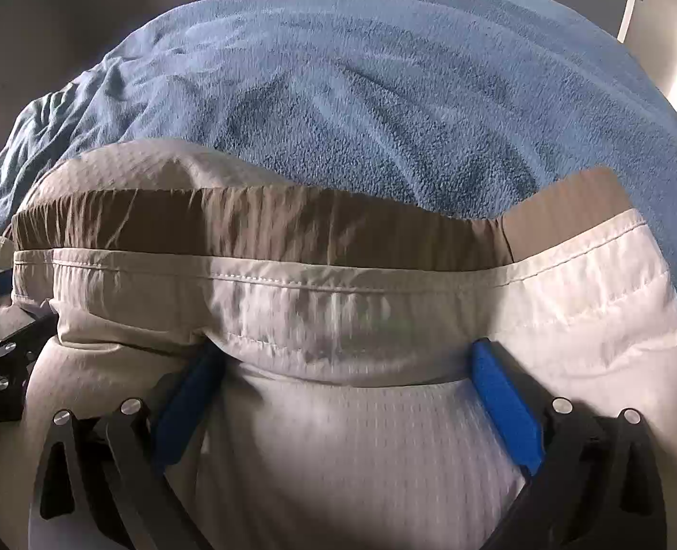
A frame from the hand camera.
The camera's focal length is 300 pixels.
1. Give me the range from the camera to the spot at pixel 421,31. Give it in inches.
7.6 in
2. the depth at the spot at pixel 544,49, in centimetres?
17.0 cm
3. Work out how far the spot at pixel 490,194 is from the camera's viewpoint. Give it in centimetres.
15.0 cm
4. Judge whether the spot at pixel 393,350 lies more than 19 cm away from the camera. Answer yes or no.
No
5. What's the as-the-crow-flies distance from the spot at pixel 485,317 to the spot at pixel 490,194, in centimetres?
8.0 cm
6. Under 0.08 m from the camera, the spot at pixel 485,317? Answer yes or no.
No
